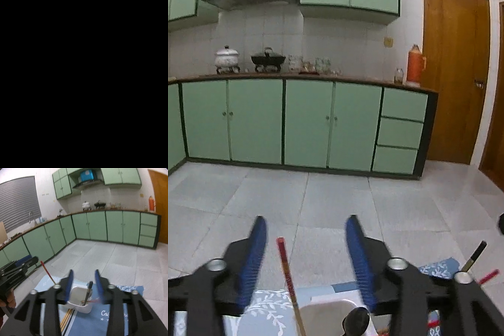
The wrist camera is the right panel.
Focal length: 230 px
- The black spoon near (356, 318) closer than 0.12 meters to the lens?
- No
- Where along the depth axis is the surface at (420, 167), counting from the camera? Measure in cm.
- Maybe 189.6 centimeters.
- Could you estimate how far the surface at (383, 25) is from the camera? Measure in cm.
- That's 186.4 centimeters.
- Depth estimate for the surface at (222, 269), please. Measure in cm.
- Estimated at 6.7 centimeters.
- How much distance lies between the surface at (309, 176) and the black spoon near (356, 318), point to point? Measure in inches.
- 64.9 inches or so.
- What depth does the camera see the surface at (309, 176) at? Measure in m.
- The surface at (309, 176) sits about 1.835 meters away.
